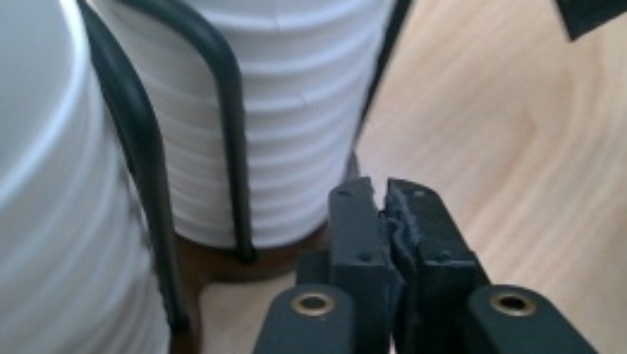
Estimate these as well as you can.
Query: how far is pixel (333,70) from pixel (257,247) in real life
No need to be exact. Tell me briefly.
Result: approx 9 cm
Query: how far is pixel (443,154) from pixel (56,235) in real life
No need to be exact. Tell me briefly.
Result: approx 22 cm
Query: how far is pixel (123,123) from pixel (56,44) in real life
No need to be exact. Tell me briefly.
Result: approx 3 cm
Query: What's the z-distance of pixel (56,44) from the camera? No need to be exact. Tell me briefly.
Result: 8 cm.
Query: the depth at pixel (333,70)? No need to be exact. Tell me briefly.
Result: Somewhere near 15 cm.
